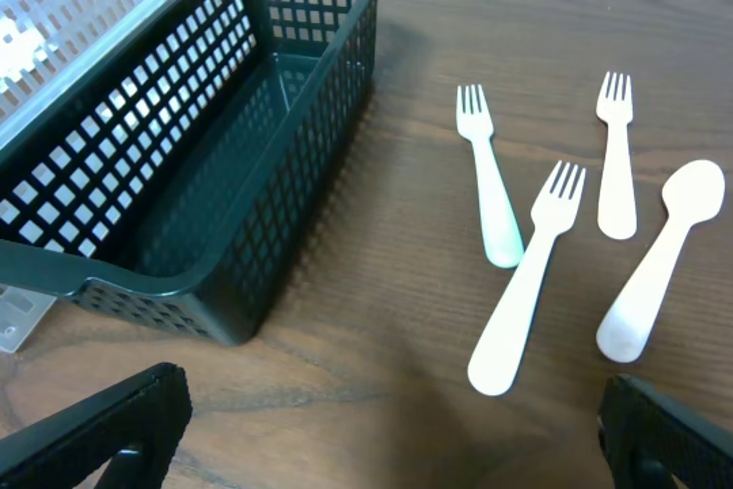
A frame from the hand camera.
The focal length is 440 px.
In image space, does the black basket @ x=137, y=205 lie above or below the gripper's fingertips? Above
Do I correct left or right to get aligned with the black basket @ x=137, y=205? Left
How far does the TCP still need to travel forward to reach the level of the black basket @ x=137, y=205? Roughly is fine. ~19 centimeters
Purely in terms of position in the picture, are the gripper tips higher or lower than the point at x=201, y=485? Higher
